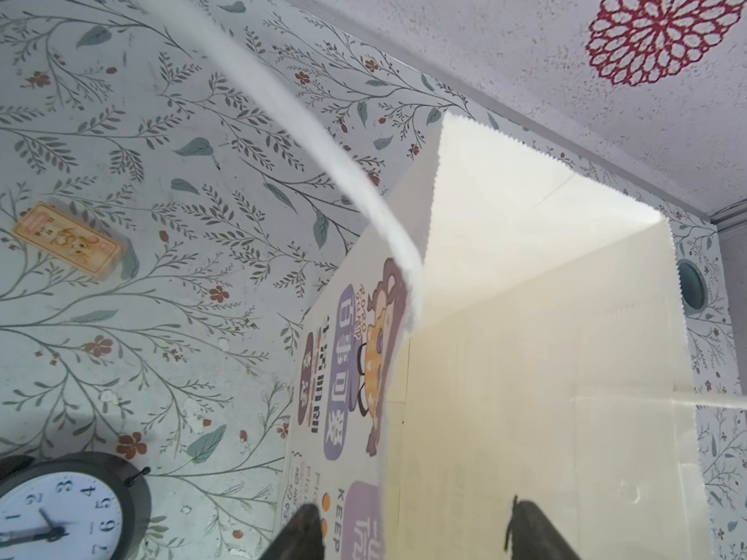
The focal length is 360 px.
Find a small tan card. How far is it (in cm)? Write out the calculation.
Location: (49, 229)
Endpoints: (58, 257), (77, 222)
Size in pixels = √((77 − 58)² + (257 − 222)²) = 40 px
True size ≈ 2.8 cm
Depth = focal length × true size / size in pixels = 360 × 2.8 / 40 = 25.2 cm
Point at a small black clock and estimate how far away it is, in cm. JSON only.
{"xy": [52, 527], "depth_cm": 22.6}
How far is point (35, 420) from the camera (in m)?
0.255
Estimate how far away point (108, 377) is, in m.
0.277
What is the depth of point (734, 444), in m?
0.606
